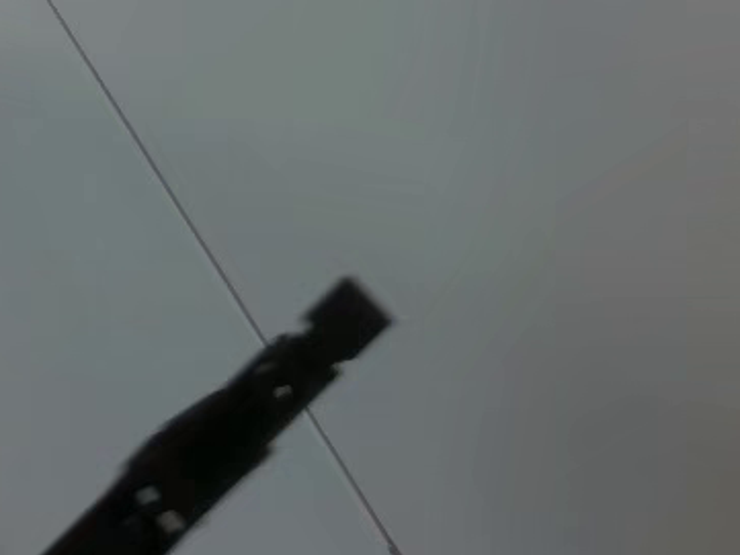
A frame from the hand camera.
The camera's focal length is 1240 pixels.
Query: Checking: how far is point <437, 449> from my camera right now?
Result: 0.679 metres.
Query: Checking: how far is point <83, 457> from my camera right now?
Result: 0.872 metres.
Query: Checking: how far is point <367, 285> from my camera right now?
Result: 0.676 metres.
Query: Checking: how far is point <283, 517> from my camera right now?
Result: 0.764 metres.
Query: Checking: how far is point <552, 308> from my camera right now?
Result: 0.614 metres.
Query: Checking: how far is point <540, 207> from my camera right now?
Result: 0.603 metres.
